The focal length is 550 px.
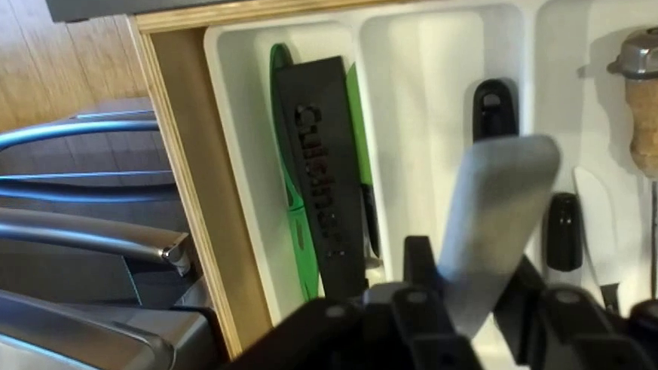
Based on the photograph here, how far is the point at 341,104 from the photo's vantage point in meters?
0.36

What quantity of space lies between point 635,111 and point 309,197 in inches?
8.15

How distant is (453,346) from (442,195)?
0.28m

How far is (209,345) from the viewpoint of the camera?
419 millimetres

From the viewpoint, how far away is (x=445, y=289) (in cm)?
14.2

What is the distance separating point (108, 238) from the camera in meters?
0.48

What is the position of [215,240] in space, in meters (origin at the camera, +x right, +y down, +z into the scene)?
(-0.073, 0.036, 0.364)

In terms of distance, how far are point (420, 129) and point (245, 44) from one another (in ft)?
0.41

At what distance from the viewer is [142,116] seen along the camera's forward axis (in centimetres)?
81.4

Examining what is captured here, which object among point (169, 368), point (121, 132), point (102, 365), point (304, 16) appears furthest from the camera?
point (121, 132)

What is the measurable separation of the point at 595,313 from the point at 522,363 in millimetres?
28

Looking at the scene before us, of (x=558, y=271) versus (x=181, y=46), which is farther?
(x=558, y=271)

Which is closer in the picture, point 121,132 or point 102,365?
point 102,365

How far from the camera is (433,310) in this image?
11.9 cm

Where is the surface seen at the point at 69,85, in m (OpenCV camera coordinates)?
(-0.658, -0.252, 1.461)

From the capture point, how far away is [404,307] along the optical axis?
0.12m

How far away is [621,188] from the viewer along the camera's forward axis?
33.4 cm

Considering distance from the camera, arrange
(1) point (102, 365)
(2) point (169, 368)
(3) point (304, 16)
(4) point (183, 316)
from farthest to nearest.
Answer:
(4) point (183, 316), (2) point (169, 368), (1) point (102, 365), (3) point (304, 16)

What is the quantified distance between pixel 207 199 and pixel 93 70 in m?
1.20

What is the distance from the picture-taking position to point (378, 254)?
40.2cm

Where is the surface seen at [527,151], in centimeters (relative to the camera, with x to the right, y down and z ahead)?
(4.3, -0.7, 11.9)

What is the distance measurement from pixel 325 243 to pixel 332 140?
77 millimetres

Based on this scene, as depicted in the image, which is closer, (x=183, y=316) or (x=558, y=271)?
(x=558, y=271)
